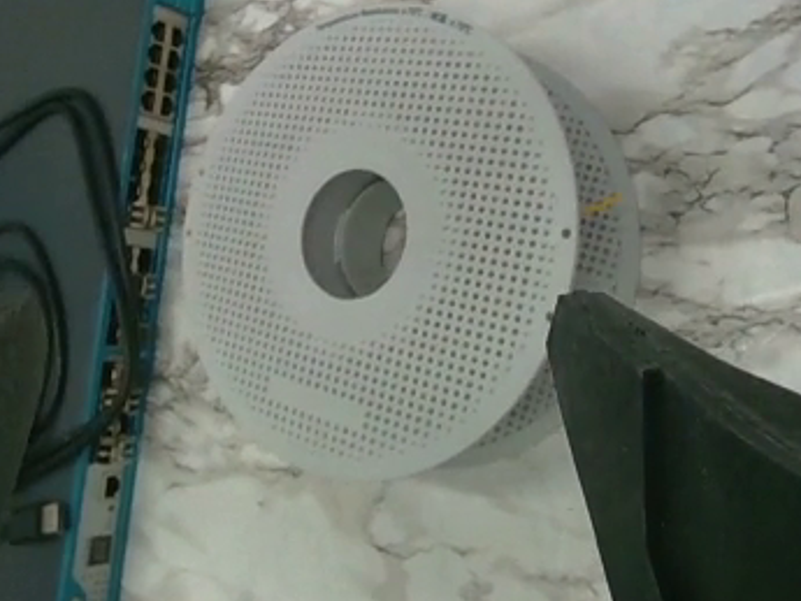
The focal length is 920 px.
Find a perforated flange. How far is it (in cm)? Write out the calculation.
Position in the image: (367, 367)
Edge pixels: (315, 470), (455, 21)
Apparent size = sqrt((455 - 315)^2 + (470 - 21)^2) = 470 px
Physical size ≈ 19.1 cm
Depth = focal length * physical size / apparent size = 920 * 19.1 / 470 = 37.4 cm
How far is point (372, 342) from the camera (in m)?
0.367
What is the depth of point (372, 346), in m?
0.365
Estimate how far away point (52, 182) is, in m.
0.555
